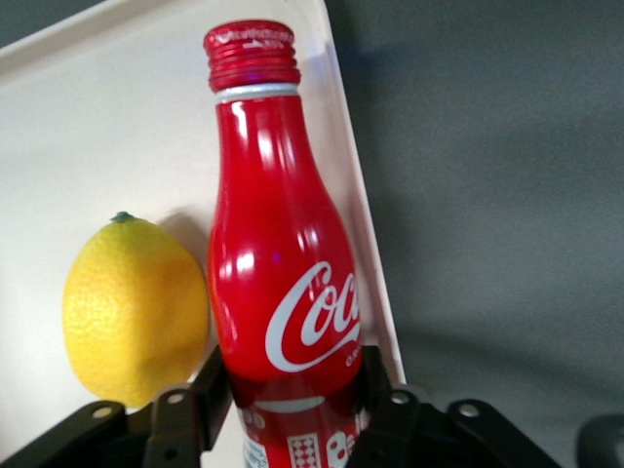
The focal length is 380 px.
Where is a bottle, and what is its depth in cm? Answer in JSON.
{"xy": [277, 263], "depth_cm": 11.3}
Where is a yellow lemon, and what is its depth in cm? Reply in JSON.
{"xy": [135, 306], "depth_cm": 13.4}
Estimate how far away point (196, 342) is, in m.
0.153
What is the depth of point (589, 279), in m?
0.137
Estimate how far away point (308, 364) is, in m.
0.121
